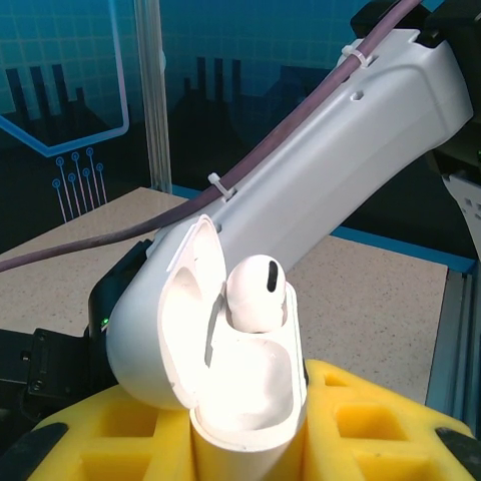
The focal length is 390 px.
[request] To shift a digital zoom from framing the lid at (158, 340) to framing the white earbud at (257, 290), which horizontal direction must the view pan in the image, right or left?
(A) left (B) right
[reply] B
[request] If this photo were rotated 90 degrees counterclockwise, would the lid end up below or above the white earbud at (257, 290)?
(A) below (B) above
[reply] A
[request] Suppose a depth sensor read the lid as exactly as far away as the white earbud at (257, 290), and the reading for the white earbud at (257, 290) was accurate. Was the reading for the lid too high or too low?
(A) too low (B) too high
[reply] B
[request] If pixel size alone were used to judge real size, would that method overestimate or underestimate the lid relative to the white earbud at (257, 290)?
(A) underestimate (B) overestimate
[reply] B
